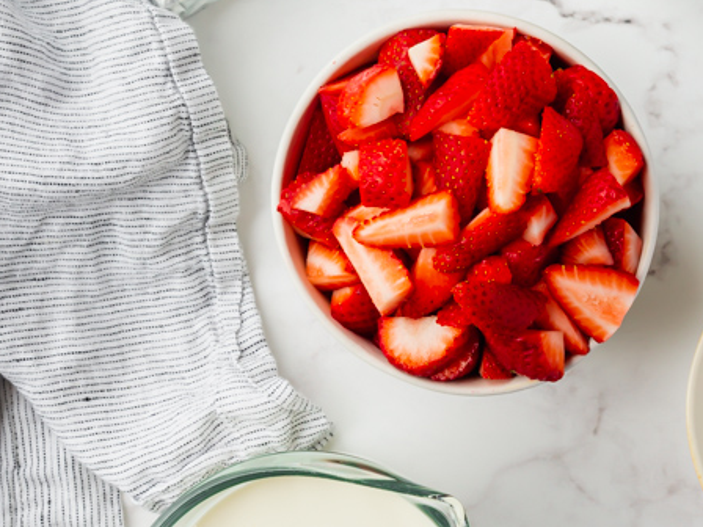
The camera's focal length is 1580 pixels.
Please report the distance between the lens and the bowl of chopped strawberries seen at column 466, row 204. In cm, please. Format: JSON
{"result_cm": 52.9}
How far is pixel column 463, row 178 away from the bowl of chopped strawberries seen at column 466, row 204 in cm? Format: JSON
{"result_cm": 1.0}
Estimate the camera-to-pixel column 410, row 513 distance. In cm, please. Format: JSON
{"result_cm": 53.0}
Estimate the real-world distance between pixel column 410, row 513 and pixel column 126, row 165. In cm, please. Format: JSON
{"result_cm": 16.1}
